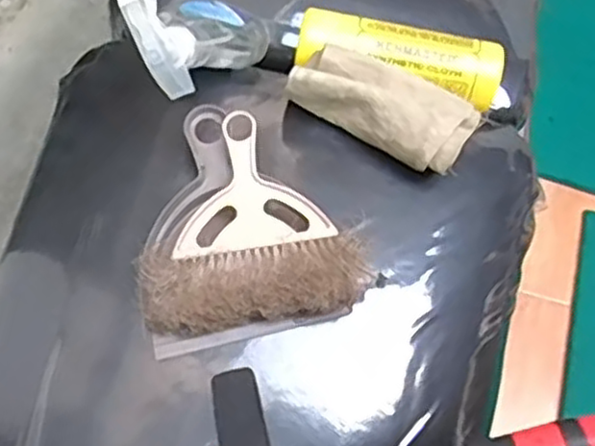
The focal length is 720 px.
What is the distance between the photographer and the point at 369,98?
602mm

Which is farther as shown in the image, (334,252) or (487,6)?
(487,6)

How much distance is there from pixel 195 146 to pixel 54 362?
0.704ft

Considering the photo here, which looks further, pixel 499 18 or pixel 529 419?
pixel 529 419

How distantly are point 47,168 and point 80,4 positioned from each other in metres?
0.866

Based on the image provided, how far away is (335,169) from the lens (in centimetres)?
65.7

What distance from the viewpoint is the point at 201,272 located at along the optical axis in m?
0.562

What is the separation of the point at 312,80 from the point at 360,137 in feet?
0.224

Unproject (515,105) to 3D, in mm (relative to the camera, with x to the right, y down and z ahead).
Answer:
(223, -120, 735)

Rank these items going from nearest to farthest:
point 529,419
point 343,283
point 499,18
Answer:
point 343,283 < point 499,18 < point 529,419

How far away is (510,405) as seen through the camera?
1195 millimetres

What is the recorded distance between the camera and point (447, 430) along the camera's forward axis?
581 mm

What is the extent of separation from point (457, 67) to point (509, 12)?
0.698 feet

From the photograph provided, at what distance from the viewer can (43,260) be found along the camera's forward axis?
2.065ft

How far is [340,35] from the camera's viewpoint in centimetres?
67.4

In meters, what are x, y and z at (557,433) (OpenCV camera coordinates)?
(0.161, 0.131, 0.447)

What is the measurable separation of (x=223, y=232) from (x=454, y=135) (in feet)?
0.674

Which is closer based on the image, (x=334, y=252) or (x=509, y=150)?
(x=334, y=252)

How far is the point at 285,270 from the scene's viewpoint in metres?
0.557

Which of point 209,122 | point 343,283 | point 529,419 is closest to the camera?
point 343,283

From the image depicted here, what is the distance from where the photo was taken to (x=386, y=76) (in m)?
0.635

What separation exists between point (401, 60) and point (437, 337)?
0.845ft

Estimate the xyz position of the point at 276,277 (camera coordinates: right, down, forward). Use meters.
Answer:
(-0.016, 0.042, 0.557)
